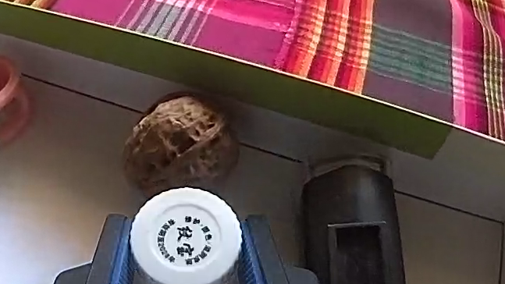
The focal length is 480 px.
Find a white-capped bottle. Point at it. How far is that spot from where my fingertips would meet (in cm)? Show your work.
Where the fingertips would meet: at (184, 240), depth ≈ 12.9 cm
White-capped bottle: at (184, 239), depth ≈ 11.0 cm
Forward = object depth - fingertip depth = 11.0 - 12.9 = -1.9 cm
Right of the fingertips ≈ 0.0 cm
Down from the fingertips ≈ -0.6 cm
Distance = sqrt(forward^2 + right^2 + down^2) = sqrt((-1.9)^2 + 0.0^2 + (-0.6)^2) = 2.0 cm
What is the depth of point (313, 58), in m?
0.173
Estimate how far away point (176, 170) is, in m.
0.120
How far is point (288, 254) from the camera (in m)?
0.125
